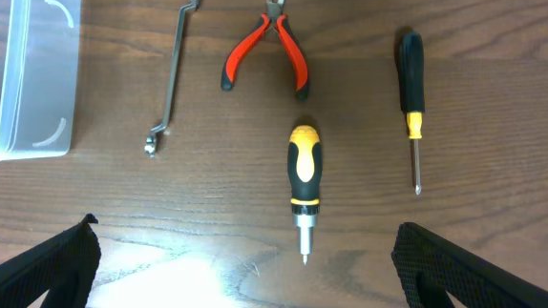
Determine whether the gripper fingers lie to the left or right of the yellow-and-black screwdriver near (305, 164) in image coordinates.
Options: right | left

left

Should the gripper move right or left so that it ends up closer to the container near (13, 30)?
Options: right | left

left

Picture-wise, is the container near (13, 30) up or down from the yellow-and-black screwdriver near (305, 164)?
Options: down | up

up

Say the robot moves its gripper 14 inches forward in the direction it's pointing. Would the fingertips end up short of where they'd be level with the yellow-and-black screwdriver near (305, 164)?
Options: Yes | No

No

